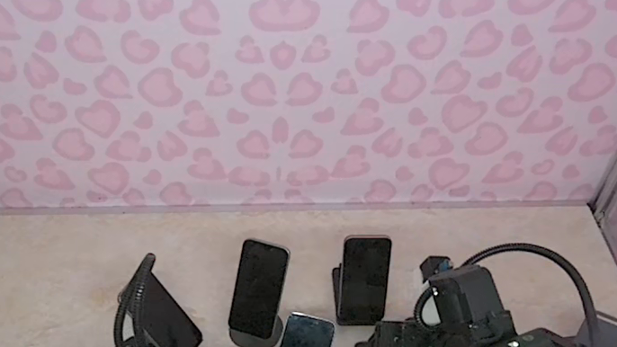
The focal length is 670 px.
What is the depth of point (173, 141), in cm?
115.0
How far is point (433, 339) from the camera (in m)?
0.783
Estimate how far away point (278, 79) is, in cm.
106.2
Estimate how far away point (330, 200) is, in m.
1.254
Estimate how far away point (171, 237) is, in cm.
118.8
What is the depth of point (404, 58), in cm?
104.1
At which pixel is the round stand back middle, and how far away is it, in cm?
(248, 340), 104.4 cm
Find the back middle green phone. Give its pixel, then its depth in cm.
(261, 269), 96.8 cm
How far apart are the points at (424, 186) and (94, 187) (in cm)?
60.5
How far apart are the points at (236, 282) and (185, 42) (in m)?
0.371
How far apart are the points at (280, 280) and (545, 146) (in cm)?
56.7
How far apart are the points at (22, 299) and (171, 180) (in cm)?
33.1
